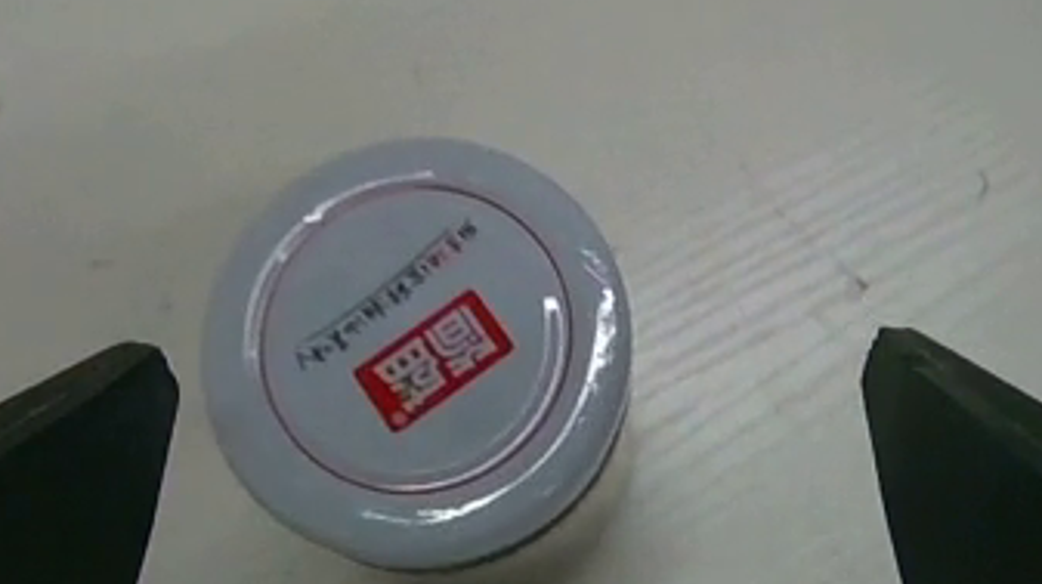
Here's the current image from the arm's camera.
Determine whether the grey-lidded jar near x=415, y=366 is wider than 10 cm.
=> no
